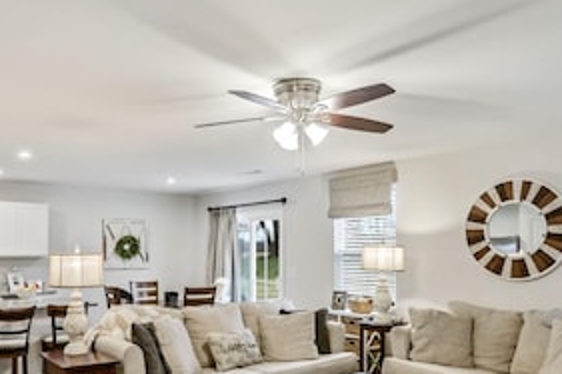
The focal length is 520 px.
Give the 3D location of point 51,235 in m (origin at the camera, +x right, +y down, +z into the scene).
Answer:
(-3.54, 0.74, 7.53)

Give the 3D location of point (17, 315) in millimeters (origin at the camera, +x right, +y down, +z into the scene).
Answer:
(-2478, 1198, 4478)

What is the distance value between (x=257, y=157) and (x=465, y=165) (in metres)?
2.12

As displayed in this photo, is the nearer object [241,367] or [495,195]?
[241,367]

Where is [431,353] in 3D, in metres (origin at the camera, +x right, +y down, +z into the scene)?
(1.30, 1.52, 4.81)

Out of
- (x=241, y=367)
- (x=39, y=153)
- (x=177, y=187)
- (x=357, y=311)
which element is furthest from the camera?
(x=177, y=187)

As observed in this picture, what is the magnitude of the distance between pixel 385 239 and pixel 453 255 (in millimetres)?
935

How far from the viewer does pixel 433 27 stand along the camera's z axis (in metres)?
2.70

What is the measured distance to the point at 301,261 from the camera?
734cm

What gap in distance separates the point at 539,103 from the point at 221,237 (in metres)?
5.52

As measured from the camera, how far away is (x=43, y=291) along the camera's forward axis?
7026 mm

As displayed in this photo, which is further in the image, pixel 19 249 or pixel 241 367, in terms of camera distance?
pixel 19 249

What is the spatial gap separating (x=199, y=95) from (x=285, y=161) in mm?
2644

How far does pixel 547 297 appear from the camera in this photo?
16.3ft

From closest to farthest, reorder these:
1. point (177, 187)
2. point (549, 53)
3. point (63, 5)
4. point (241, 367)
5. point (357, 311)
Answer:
1. point (63, 5)
2. point (549, 53)
3. point (241, 367)
4. point (357, 311)
5. point (177, 187)

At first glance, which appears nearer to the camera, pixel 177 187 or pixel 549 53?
pixel 549 53

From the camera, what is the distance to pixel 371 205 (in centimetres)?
641

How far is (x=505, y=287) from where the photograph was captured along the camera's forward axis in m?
5.29

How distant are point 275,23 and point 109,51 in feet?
2.88

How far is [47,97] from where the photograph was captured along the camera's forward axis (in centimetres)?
343

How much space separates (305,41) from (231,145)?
2426mm

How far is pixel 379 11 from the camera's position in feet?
8.24

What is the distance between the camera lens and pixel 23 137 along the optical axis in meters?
4.50
